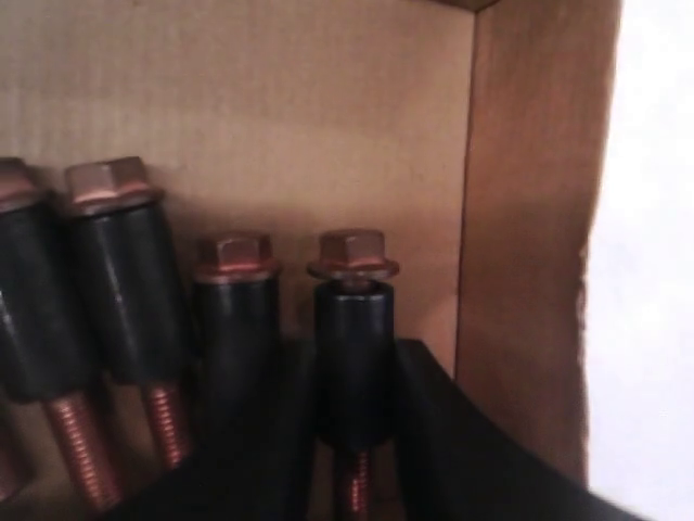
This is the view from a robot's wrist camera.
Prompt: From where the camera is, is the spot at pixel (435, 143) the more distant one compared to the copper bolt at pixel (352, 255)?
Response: yep

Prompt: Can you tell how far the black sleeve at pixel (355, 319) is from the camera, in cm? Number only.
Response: 10.5

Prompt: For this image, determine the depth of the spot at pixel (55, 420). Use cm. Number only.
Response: 10.6

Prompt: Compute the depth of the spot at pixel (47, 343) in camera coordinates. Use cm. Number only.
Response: 10.1

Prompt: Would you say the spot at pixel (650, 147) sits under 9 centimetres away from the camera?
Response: nope

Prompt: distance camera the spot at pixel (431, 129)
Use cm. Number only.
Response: 15.0

